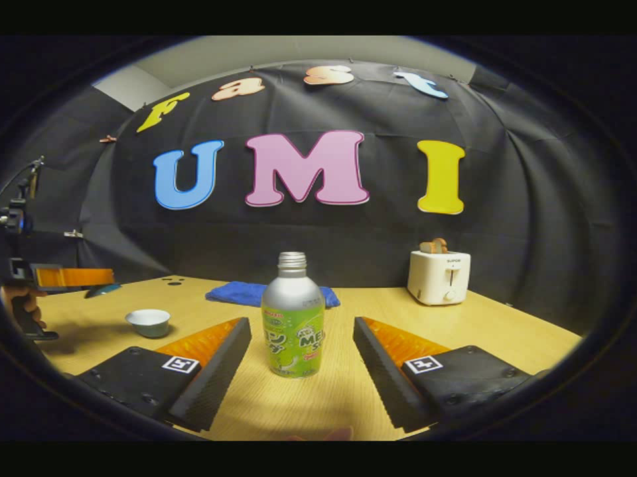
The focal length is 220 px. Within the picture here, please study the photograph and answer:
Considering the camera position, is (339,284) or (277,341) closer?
(277,341)

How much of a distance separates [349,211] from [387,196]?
12.6 cm

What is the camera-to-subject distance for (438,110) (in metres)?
0.527

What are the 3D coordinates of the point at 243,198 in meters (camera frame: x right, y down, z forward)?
(-0.231, -0.142, 0.611)

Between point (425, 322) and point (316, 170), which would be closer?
point (425, 322)

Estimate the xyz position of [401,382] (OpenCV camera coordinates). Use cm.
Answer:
(3.8, 7.0, 6.5)

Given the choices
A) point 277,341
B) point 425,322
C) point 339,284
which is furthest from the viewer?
point 339,284

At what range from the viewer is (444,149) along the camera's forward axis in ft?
1.767

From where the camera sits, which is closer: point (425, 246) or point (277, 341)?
point (277, 341)

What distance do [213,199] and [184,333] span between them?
48.5cm

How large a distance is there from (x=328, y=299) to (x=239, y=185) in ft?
1.524

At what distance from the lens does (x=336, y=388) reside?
18.5 cm

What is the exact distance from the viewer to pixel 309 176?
0.589 meters

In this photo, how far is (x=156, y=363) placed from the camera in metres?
0.057

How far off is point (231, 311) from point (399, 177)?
61.4 cm

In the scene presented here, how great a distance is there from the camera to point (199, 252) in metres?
0.657

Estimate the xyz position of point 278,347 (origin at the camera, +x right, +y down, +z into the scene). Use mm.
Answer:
(-39, 127, 187)

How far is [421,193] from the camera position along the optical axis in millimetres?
575

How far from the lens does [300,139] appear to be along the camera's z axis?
575mm

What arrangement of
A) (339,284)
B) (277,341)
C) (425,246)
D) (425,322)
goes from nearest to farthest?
1. (277,341)
2. (425,322)
3. (425,246)
4. (339,284)

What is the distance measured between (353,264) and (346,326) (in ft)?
0.942

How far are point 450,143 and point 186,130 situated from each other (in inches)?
36.41

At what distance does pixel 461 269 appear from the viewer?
425 mm
